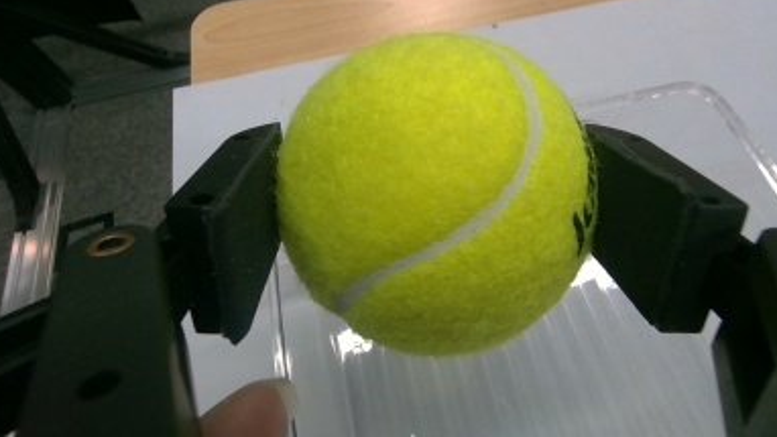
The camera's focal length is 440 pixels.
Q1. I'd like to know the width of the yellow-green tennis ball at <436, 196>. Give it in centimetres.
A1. 7 centimeters

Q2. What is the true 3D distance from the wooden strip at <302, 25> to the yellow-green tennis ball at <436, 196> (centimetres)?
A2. 29 centimeters

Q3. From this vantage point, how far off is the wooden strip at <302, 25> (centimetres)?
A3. 33 centimeters

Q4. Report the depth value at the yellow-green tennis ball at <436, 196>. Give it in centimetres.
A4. 8 centimeters

